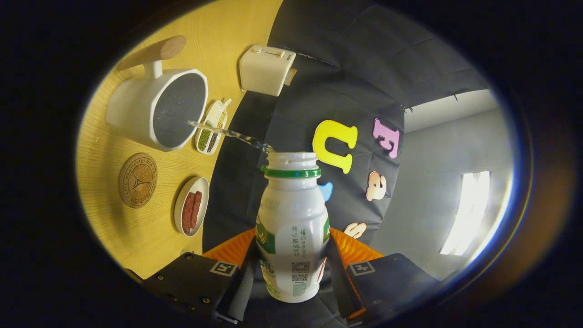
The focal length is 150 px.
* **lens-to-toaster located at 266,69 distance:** 340 mm.
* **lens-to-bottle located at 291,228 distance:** 91 mm.
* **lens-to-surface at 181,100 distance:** 99 mm.
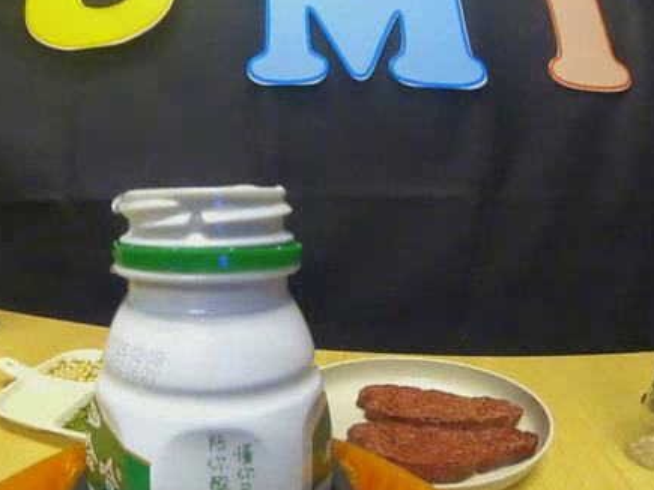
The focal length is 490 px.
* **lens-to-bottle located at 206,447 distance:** 86 mm.
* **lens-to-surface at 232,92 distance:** 668 mm.
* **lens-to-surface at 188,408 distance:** 87 mm.
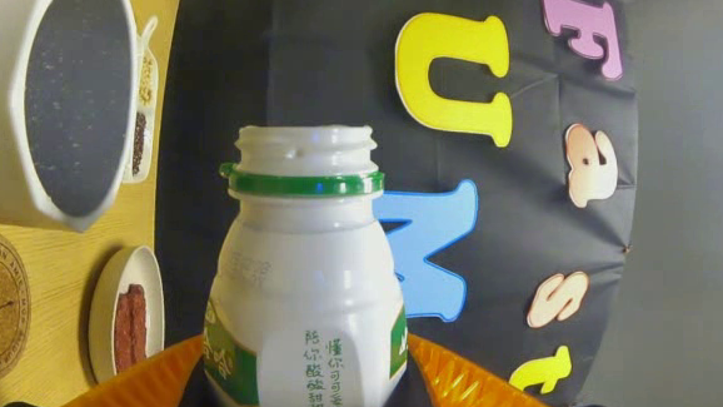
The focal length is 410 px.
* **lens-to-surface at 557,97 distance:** 981 mm.
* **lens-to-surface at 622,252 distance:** 1095 mm.
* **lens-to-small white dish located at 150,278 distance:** 430 mm.
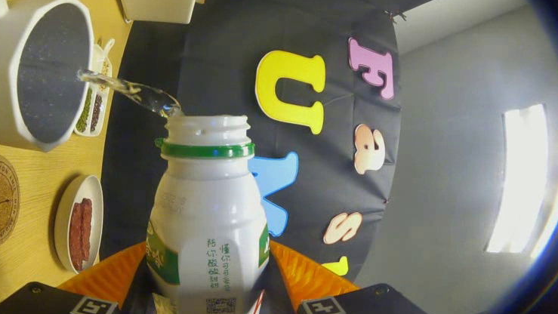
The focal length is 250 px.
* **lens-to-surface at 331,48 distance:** 1023 mm.
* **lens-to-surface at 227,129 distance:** 96 mm.
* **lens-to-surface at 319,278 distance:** 102 mm.
